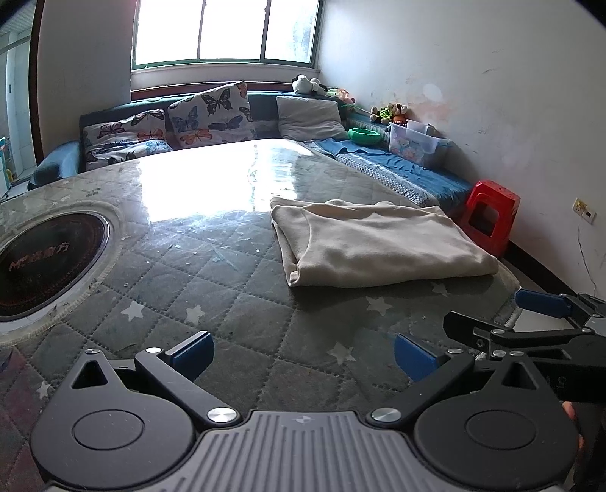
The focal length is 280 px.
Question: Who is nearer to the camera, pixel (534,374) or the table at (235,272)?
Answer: Pixel (534,374)

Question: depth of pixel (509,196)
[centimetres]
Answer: 124.8 cm

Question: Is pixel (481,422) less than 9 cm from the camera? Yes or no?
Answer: Yes

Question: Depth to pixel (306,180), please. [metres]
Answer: 0.475 m

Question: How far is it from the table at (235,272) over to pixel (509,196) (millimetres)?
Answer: 1626 mm

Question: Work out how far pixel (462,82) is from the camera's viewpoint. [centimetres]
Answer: 144.0 cm

